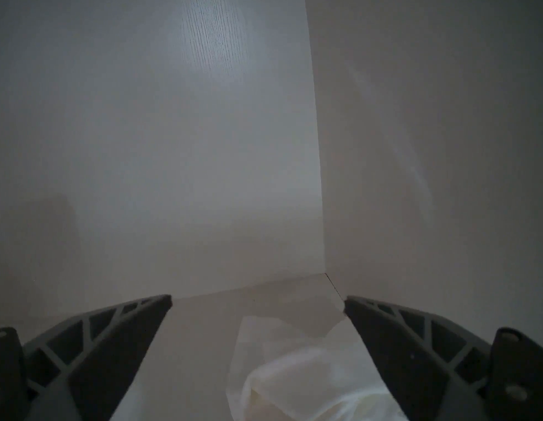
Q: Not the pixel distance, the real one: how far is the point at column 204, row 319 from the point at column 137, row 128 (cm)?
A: Somewhere around 35.5 cm.
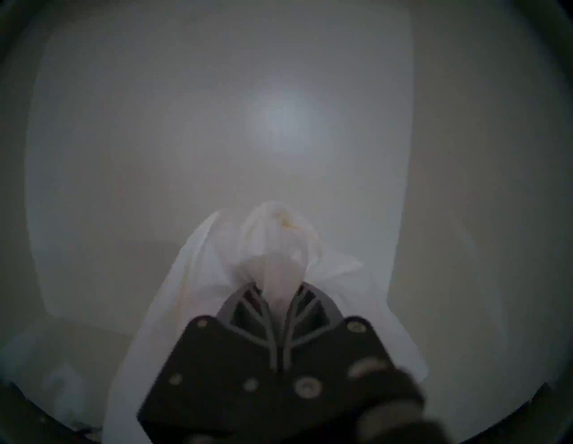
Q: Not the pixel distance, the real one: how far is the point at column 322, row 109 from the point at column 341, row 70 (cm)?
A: Somewhere around 8.6 cm.
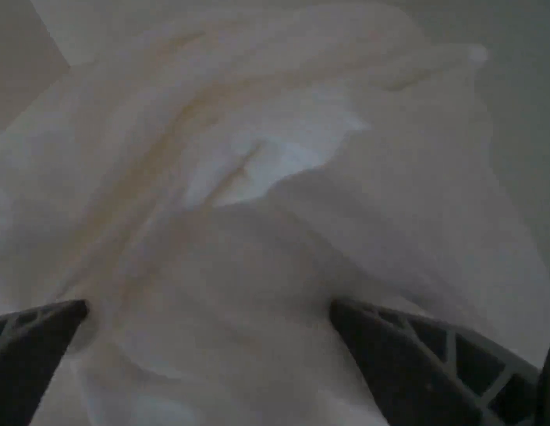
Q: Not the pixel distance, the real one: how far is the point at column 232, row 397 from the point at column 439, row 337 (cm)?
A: Somewhere around 5.6 cm.
